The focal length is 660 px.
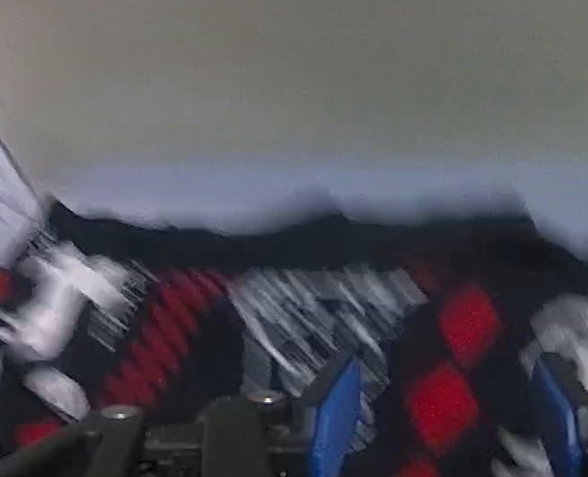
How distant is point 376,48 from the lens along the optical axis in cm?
36.0

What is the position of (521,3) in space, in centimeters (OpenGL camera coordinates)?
(10.6, 11.3, -28.9)

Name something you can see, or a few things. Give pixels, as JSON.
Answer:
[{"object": "dark patterned garment", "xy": [442, 326]}]

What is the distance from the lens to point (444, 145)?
0.374 m

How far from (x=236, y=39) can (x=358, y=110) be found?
96mm

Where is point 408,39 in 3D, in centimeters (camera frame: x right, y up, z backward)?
(5.9, 10.8, -34.4)

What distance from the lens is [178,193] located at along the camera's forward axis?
0.485 metres

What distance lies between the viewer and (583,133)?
313mm

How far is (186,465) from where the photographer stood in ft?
0.284

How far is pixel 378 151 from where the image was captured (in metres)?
0.409

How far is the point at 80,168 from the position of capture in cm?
63.5

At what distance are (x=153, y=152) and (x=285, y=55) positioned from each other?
0.660 feet

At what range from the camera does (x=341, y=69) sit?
15.22 inches
